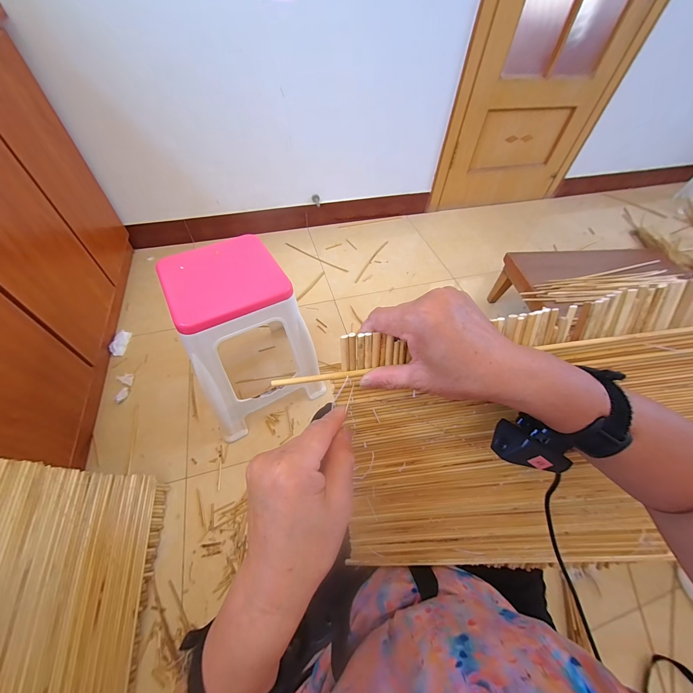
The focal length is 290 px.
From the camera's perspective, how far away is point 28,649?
45.7 cm

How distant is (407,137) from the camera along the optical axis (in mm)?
1406

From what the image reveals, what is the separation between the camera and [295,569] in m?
0.180

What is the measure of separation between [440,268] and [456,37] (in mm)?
873

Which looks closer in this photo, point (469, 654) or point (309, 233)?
point (469, 654)

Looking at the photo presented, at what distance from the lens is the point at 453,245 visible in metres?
1.579

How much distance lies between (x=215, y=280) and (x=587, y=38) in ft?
6.461

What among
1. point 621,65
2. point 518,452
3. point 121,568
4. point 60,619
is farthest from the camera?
point 621,65

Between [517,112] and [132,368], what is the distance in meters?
2.026

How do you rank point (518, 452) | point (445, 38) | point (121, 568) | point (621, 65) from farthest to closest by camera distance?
point (621, 65)
point (445, 38)
point (121, 568)
point (518, 452)

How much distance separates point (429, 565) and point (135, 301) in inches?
51.93

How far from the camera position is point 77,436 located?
0.788 m

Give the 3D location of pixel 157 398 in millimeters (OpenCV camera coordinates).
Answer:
(-619, 171, 955)

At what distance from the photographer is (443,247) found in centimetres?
155.9

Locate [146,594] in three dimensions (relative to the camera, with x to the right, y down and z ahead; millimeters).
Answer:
(-445, 551, 649)

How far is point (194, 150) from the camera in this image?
4.099 feet

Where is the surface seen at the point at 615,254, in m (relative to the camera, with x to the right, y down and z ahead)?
(1.093, -0.374, 1.190)

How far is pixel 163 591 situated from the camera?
67.2 centimetres

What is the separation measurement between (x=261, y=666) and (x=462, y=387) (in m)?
0.220

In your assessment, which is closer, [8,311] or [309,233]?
[8,311]

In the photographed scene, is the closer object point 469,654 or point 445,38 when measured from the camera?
point 469,654

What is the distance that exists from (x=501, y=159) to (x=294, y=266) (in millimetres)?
1282

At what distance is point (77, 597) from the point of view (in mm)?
538
